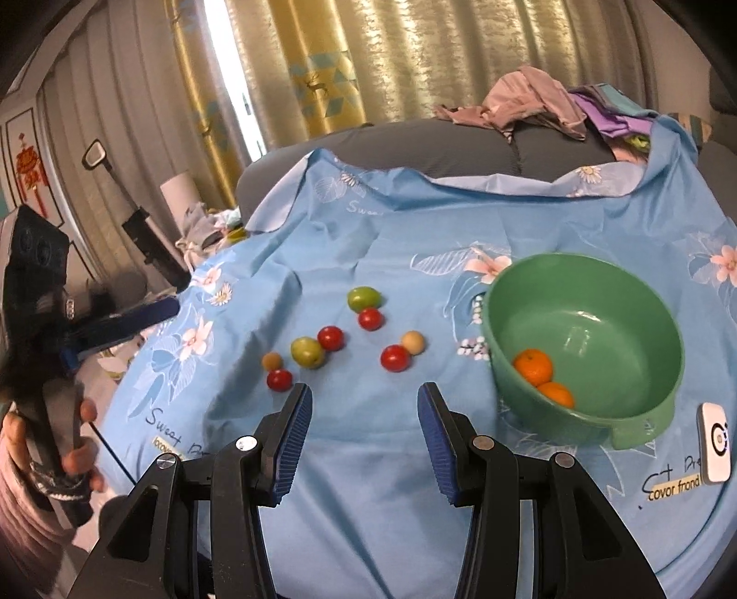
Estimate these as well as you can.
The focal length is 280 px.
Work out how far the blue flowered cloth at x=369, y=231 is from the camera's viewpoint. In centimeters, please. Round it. Approximately 52 cm.
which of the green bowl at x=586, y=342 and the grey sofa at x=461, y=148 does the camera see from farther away The grey sofa is more distant.
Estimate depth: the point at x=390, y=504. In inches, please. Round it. 7 in or so.
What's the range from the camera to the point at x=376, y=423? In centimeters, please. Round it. The depth is 25 cm.
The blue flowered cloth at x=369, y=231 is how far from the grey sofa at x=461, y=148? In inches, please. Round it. 12 in or so.
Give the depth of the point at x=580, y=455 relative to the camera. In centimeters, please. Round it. The point at x=580, y=455 sits about 16 cm away.
